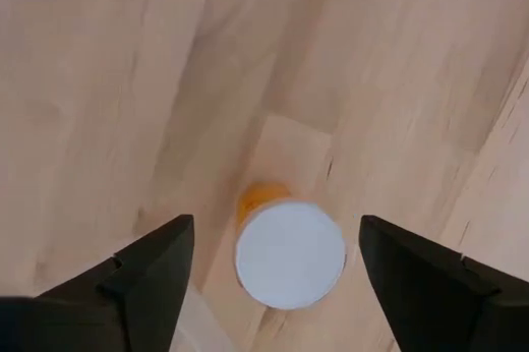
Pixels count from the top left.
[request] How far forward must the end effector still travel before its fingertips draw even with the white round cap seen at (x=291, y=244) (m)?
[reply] About 0.016 meters.
